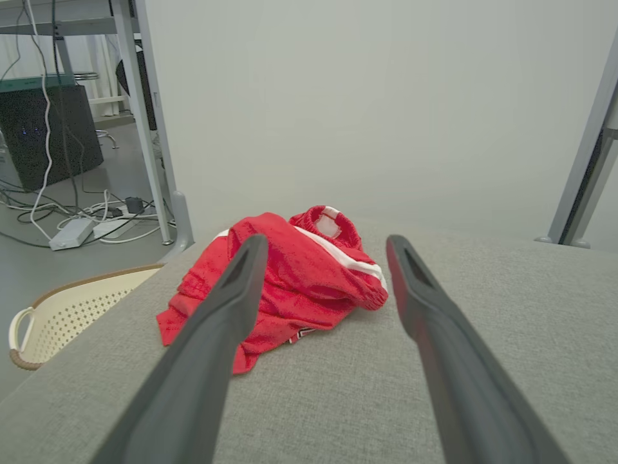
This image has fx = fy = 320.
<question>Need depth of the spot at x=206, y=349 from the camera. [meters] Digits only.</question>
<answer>0.068</answer>
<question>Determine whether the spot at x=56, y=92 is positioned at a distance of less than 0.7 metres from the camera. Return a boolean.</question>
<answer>false</answer>
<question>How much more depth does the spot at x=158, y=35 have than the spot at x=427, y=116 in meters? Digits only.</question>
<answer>0.110</answer>
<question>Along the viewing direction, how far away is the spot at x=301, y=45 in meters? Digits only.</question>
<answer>0.674</answer>
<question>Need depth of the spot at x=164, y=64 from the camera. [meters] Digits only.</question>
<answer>0.797</answer>
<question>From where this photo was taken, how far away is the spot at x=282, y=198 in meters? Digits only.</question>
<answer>0.864</answer>
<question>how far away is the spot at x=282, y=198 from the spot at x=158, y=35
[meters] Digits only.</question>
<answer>0.497</answer>
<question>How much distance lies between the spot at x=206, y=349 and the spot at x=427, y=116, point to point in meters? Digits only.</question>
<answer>0.705</answer>
